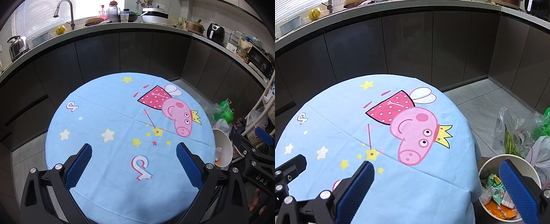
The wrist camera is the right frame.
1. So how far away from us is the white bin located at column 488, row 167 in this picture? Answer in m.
Approx. 0.374 meters.
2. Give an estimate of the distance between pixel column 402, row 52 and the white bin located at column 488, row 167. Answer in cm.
Approx. 84.0 centimeters.
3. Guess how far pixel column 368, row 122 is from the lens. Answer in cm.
Approx. 37.7 centimeters.
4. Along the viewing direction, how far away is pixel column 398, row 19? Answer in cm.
Approx. 80.2 centimeters.
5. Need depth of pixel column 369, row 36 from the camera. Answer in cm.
Approx. 80.2 centimeters.
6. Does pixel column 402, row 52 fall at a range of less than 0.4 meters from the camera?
Nope.
